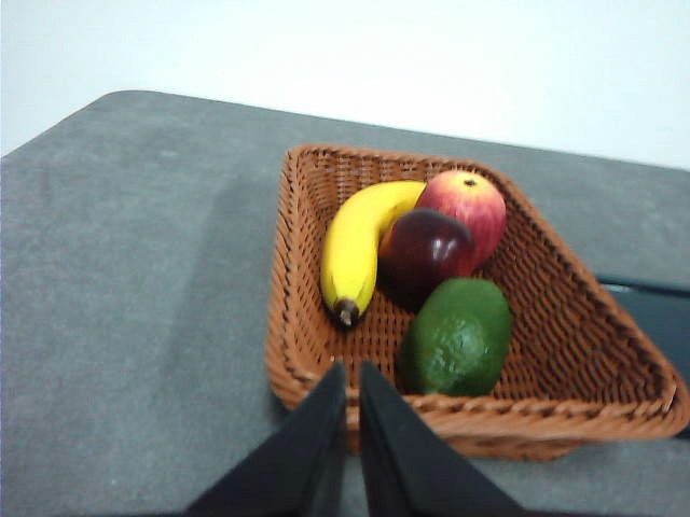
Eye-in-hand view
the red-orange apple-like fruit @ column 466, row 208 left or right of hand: Right
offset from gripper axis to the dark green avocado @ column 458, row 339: Right 5 cm, then down 5 cm
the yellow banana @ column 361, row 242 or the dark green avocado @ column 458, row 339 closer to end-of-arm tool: The dark green avocado
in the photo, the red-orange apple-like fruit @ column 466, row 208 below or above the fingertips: Above
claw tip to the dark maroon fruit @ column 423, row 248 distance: 19 cm
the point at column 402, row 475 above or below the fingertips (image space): Below
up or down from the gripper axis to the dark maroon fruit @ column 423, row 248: Down
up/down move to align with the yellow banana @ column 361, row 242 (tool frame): Down 3 cm
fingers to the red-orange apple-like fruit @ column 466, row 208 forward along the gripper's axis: 23 cm
